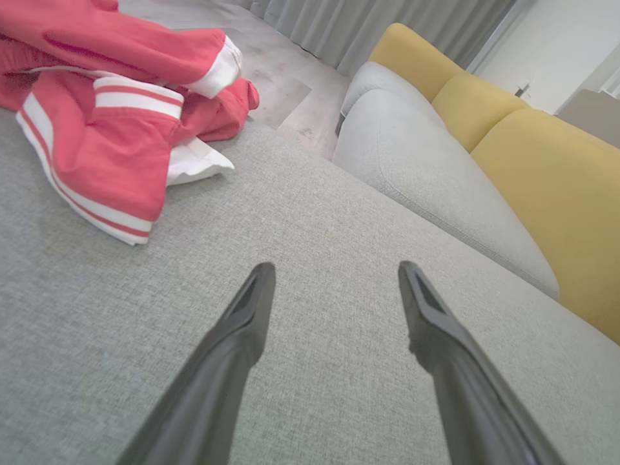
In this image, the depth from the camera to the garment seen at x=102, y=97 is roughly 0.175 meters.
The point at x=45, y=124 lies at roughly 0.177 meters from the camera.
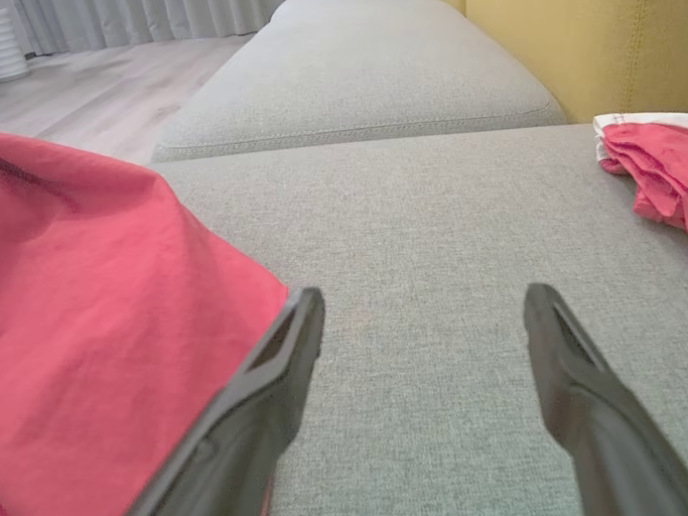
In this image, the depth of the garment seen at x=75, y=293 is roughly 0.228 meters.
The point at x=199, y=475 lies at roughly 0.069 meters from the camera.
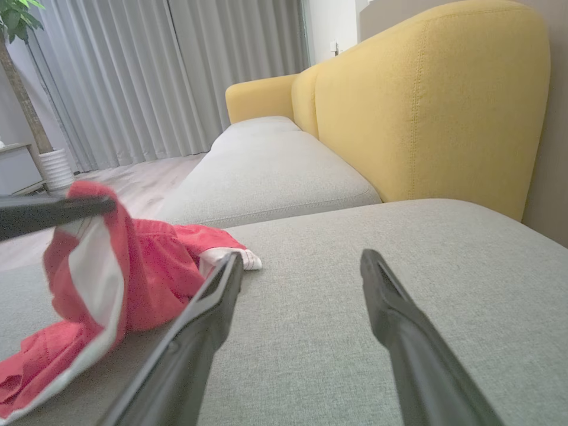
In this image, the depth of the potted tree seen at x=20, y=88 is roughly 2.834 meters.
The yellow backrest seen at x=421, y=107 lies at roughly 0.565 meters from the camera.
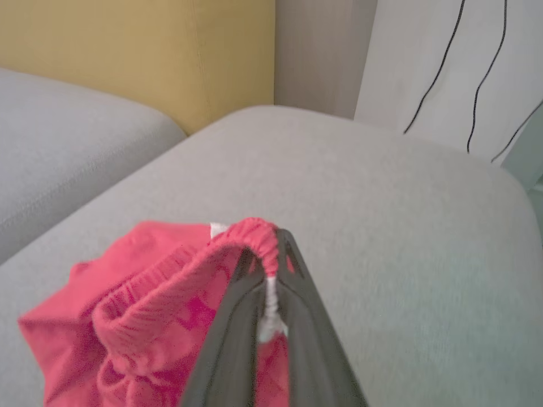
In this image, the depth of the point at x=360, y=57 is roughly 0.847 meters.
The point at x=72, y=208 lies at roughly 0.438 meters from the camera.
